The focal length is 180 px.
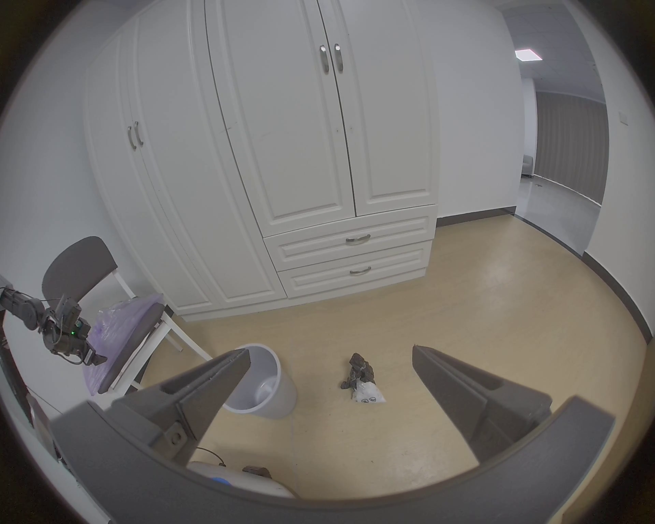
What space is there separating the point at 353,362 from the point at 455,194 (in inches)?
61.25

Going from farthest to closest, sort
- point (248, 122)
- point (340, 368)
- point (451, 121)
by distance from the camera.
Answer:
point (451, 121) > point (340, 368) > point (248, 122)

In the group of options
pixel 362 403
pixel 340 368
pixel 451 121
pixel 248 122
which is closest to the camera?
pixel 248 122

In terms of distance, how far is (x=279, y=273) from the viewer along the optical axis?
83.0 cm

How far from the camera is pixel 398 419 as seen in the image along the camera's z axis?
17.60 inches

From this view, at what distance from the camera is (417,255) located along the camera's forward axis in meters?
0.863

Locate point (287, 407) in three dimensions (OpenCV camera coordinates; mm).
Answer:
(-136, 495, 495)

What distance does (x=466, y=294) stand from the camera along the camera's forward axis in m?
0.795

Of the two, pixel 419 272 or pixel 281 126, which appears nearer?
pixel 281 126

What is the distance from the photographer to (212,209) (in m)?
0.617

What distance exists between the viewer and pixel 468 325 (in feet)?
2.155

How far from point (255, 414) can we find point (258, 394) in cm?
23.1

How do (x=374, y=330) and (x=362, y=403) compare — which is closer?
(x=362, y=403)

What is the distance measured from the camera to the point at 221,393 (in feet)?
0.203

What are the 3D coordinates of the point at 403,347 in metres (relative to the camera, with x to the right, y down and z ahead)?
(0.318, 0.353, 0.666)

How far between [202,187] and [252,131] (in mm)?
285

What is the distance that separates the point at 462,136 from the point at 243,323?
2.032 m

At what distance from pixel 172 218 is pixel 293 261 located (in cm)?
58.6

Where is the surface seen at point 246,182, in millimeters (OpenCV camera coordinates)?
(-299, -295, 584)

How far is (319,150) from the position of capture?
0.558 meters

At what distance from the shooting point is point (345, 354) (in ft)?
2.273

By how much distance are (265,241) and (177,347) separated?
85.4 centimetres

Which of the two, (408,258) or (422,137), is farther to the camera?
(408,258)
